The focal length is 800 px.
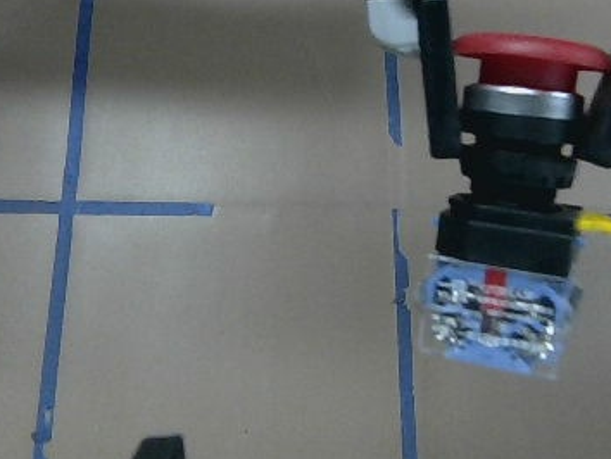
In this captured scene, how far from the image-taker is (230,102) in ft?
2.013

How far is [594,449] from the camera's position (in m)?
0.561

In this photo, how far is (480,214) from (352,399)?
371mm

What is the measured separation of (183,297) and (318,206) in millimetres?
116

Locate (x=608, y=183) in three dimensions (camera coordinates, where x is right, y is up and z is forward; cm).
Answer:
(23.8, 3.5, 61.6)

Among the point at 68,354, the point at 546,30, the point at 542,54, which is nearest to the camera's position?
the point at 542,54

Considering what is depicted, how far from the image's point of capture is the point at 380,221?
0.596 metres

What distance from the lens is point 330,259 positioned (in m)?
0.586

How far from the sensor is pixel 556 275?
0.679 ft

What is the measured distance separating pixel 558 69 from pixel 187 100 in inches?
17.50

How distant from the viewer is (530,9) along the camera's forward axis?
65.6 cm

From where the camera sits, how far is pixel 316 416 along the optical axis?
0.556 m

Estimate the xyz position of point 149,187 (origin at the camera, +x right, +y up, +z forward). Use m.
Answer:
(-0.113, 0.031, 0.592)

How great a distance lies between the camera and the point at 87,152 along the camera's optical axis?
0.595 m

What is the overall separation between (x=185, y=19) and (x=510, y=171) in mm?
475

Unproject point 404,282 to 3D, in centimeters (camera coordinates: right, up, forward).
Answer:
(7.2, -3.8, 58.4)

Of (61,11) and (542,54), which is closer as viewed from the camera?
(542,54)

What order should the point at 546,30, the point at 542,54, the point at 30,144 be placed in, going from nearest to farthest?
the point at 542,54, the point at 30,144, the point at 546,30

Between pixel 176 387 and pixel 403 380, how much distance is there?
154mm

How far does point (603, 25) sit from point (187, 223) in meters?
0.384

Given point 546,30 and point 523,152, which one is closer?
point 523,152

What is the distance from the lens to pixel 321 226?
23.30 inches

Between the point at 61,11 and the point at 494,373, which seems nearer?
the point at 494,373
